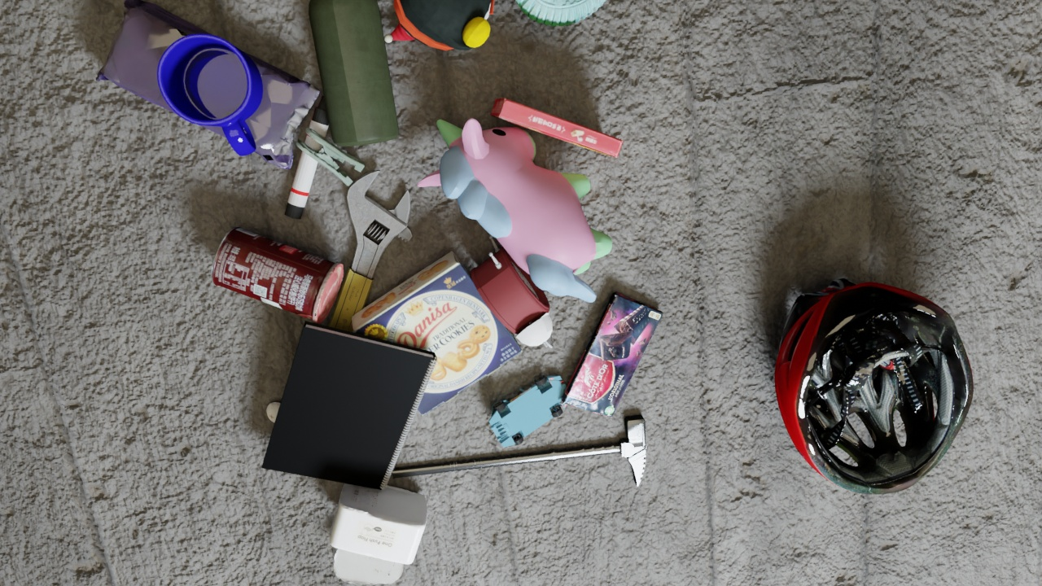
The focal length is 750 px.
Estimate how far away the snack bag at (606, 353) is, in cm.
92.2
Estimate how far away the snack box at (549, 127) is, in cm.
80.6
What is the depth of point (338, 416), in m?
0.850
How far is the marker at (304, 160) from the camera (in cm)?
81.7
